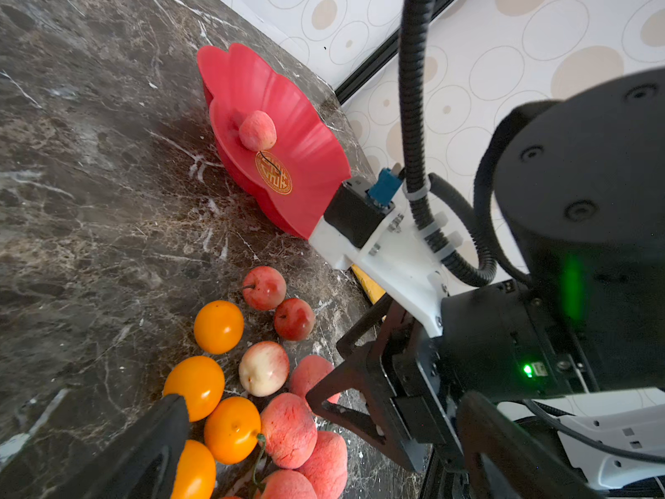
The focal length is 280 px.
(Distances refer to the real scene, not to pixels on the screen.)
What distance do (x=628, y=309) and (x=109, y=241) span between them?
246 mm

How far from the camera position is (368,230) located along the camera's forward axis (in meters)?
0.147

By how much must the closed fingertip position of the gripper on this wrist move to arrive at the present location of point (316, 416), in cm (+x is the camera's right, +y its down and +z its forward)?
(-1.0, 8.8, 15.1)

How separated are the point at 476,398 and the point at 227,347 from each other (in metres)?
0.149

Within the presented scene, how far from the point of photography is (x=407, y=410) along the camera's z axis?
142 mm

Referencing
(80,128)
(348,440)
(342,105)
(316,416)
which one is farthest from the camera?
(342,105)

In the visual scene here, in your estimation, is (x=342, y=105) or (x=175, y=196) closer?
(x=175, y=196)

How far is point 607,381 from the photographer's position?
12.1 cm

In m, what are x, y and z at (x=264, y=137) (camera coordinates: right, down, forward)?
(-0.077, -0.119, 0.313)

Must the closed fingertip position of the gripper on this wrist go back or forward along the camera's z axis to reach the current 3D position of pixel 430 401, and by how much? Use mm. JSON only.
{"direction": "forward", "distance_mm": 38}

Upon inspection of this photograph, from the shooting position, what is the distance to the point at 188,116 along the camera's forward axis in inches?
10.90

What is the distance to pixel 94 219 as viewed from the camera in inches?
6.72

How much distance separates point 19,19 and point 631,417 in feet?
2.080

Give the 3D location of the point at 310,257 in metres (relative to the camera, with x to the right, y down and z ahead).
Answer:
(-0.028, 0.009, 0.342)

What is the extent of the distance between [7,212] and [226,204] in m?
0.146

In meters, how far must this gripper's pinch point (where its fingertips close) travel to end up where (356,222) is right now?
0.085

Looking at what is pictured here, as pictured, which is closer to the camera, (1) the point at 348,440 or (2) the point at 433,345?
(2) the point at 433,345

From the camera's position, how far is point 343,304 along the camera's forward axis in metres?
0.355

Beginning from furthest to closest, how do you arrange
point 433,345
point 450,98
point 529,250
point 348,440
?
point 450,98
point 348,440
point 433,345
point 529,250

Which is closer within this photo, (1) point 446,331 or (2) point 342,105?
(1) point 446,331

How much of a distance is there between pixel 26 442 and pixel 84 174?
0.469ft

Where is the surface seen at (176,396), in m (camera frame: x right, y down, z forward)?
(-0.050, 0.045, 0.088)

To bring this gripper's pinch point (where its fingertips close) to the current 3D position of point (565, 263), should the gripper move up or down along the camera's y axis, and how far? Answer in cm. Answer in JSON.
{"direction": "up", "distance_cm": 4.7}

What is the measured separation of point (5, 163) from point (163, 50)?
0.680 feet

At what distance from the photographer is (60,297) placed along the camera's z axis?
0.143 metres

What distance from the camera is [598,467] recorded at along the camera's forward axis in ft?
1.029

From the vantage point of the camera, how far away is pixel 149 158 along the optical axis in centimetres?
22.1
